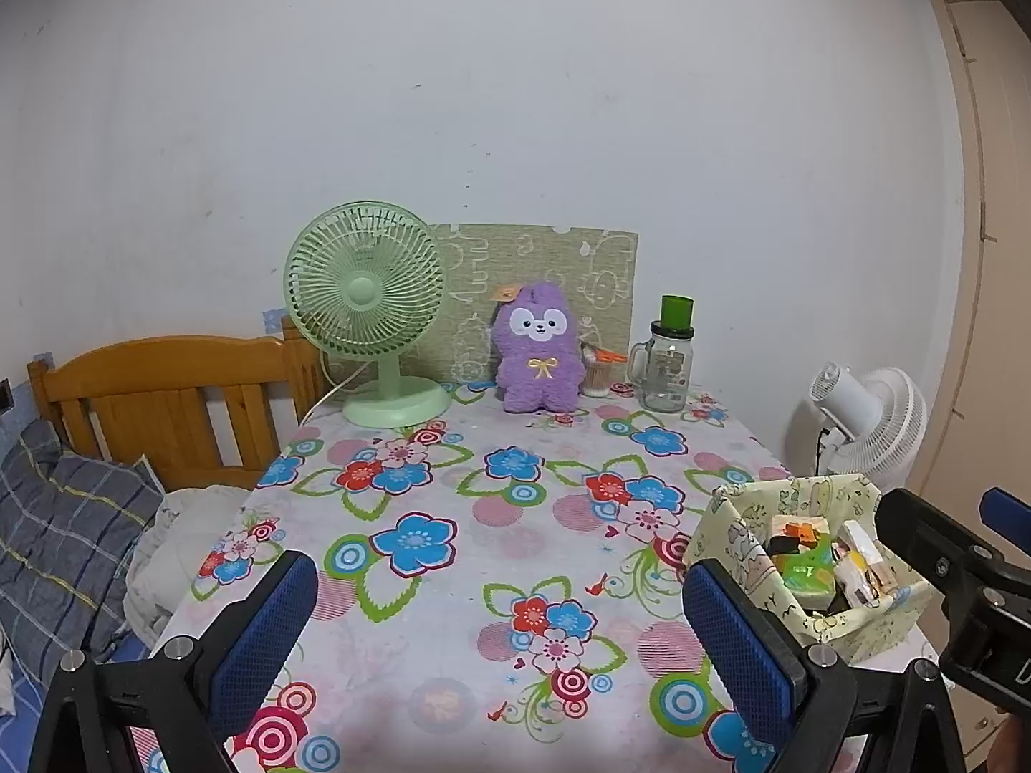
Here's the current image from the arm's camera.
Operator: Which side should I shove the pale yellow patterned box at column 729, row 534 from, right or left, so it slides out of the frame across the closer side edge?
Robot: left
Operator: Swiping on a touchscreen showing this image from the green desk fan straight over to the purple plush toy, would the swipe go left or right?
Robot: right
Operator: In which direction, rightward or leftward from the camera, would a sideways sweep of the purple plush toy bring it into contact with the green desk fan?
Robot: leftward
